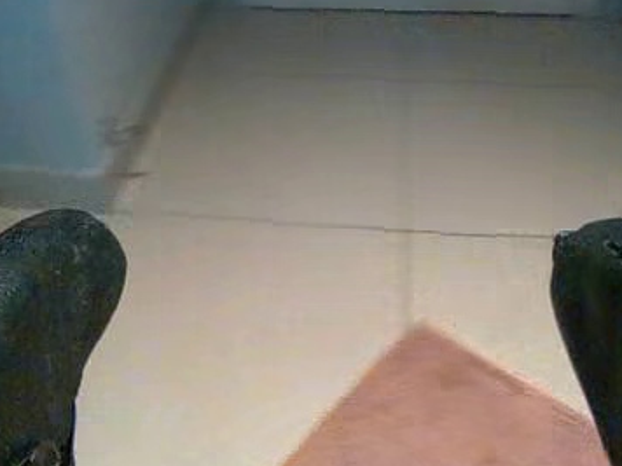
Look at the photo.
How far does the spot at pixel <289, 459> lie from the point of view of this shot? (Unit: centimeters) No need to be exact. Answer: 90
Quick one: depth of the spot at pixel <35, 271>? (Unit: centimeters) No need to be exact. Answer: 8
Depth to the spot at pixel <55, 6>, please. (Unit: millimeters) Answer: 972
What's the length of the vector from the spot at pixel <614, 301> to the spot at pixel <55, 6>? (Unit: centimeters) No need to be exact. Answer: 103
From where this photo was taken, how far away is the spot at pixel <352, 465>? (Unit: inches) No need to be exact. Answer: 35
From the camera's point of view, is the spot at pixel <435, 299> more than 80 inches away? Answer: no
